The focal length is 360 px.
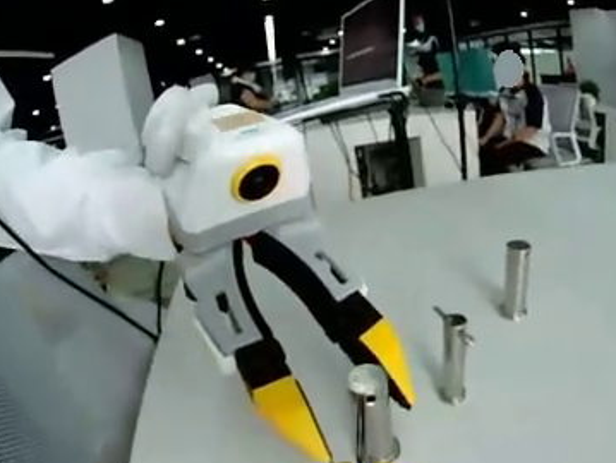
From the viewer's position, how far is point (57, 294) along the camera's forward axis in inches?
10.93

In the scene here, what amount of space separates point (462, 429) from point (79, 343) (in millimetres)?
313

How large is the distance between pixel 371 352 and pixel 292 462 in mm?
86

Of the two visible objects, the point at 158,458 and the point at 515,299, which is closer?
the point at 158,458

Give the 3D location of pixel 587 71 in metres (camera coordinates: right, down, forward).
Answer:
(3.704, -2.517, 3.599)

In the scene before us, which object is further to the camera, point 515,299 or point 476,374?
point 515,299

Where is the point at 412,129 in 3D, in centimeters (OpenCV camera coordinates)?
(62.1, -64.8, 211.9)

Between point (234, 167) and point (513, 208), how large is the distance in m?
0.46

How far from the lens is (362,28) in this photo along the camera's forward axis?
79.8cm

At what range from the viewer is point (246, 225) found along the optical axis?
19.3cm

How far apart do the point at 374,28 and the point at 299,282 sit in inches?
29.42

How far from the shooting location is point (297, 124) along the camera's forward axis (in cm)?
66.6

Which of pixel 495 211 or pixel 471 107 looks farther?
pixel 471 107

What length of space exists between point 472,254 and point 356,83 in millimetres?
643

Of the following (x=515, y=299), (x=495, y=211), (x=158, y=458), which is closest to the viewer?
(x=158, y=458)

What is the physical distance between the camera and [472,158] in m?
2.12

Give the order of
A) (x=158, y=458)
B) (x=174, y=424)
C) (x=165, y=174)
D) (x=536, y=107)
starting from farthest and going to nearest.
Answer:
(x=536, y=107)
(x=174, y=424)
(x=158, y=458)
(x=165, y=174)

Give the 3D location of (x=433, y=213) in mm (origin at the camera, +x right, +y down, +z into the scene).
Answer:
(181, -30, 509)

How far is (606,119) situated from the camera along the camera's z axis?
7.959 feet

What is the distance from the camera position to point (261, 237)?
0.21m

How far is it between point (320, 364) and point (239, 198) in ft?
0.50

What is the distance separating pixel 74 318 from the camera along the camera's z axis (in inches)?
10.97

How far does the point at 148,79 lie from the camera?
195.96 inches
